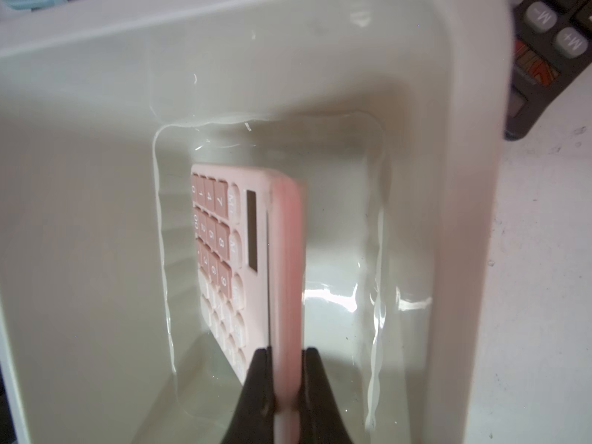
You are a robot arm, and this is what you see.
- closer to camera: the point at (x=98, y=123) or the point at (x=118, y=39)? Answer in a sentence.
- The point at (x=118, y=39) is in front.
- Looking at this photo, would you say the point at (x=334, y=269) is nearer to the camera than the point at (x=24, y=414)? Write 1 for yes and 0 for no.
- 0
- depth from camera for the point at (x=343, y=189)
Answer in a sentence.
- I'd estimate 8.3 inches.
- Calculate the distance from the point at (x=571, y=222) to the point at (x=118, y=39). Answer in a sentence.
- It comes to 10.9 inches.
